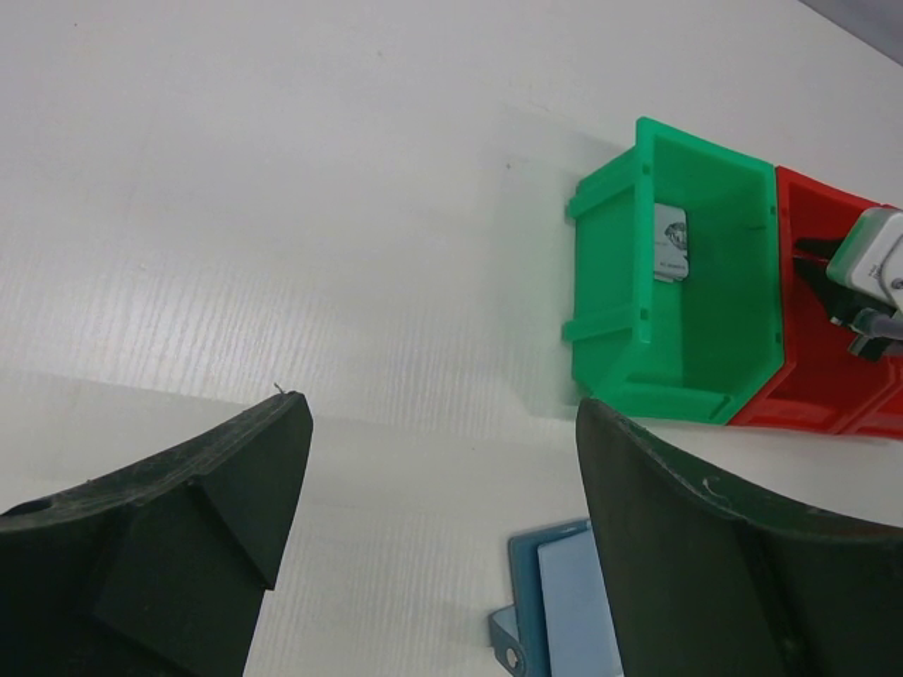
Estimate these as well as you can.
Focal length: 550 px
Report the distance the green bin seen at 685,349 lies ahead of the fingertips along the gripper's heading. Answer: 18.0 centimetres
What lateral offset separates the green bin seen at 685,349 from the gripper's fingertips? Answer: right: 17.4 centimetres
